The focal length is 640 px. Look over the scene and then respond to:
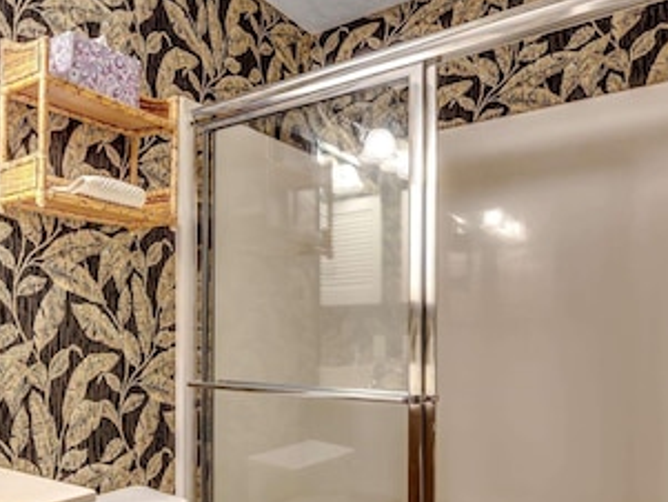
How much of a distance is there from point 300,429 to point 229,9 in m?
1.49

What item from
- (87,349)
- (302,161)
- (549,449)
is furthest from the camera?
(549,449)

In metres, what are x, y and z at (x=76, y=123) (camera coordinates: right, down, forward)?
(-0.71, -0.35, 1.72)

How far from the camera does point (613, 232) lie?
2.39 metres

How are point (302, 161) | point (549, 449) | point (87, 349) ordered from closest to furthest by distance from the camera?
point (87, 349)
point (302, 161)
point (549, 449)

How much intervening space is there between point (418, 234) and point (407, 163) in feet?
0.63

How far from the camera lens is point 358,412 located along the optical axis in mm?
1878

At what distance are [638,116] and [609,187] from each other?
8.9 inches

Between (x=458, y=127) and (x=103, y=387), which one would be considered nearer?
(x=103, y=387)

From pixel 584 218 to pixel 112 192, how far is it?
1622mm

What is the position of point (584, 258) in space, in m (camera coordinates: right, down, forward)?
(0.81, 0.04, 2.42)

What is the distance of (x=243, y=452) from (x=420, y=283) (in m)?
0.81

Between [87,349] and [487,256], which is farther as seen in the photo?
[487,256]

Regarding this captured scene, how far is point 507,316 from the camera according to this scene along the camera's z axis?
98.4 inches

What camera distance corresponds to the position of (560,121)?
97.3 inches

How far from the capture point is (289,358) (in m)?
1.97

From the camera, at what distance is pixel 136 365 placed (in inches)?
71.5

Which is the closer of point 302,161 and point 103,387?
point 103,387

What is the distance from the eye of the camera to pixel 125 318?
1.79 meters

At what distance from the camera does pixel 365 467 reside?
1884mm

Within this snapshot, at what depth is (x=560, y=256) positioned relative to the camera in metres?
2.45

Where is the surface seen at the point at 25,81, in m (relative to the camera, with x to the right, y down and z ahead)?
(-0.73, -0.40, 1.46)

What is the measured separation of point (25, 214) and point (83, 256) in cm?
21
